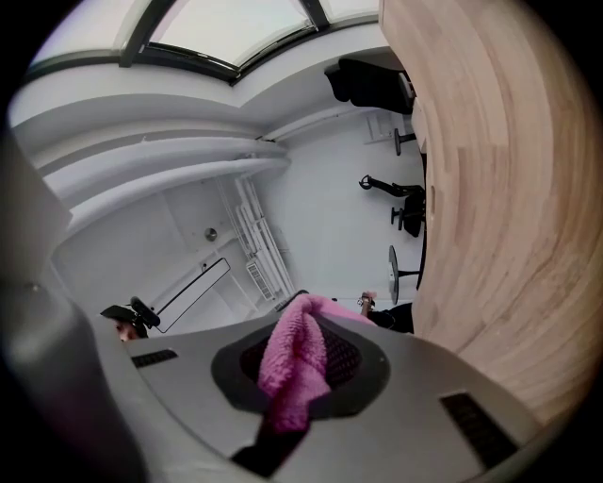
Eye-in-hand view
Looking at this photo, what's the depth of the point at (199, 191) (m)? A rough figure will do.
Approx. 1.9 m.

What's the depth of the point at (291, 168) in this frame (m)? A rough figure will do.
Approx. 2.1 m.

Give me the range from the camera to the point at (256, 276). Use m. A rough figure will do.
Approx. 2.5 m.

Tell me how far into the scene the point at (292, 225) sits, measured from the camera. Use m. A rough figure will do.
Approx. 2.6 m.

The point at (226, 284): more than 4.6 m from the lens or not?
No.

